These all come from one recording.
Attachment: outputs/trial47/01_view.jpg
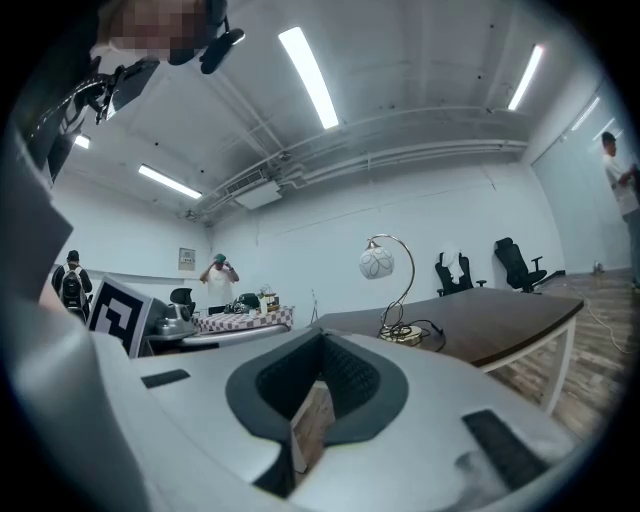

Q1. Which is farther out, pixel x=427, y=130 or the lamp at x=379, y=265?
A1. Pixel x=427, y=130.

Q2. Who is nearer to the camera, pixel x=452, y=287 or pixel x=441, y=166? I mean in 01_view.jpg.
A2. Pixel x=452, y=287.

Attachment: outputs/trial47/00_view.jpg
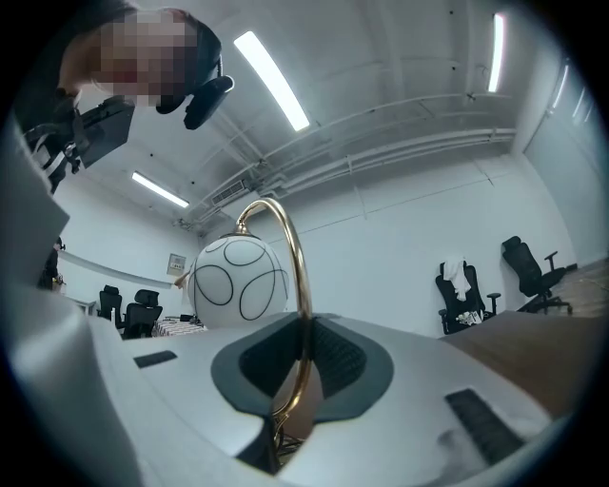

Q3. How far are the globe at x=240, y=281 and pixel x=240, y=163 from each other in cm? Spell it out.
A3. Two hundred seventy centimetres.

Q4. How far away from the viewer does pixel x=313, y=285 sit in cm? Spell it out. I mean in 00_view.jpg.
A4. Two hundred two centimetres.

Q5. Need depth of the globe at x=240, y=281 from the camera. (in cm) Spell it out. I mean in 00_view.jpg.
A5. Twelve centimetres.

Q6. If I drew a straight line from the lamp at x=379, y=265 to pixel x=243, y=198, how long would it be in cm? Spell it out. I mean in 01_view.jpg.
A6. Two hundred ninety centimetres.

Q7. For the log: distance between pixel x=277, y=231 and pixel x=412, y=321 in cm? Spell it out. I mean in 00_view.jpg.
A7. Two hundred forty-eight centimetres.

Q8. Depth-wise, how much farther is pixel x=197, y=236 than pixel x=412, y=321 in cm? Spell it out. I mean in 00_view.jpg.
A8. Two hundred seventeen centimetres.

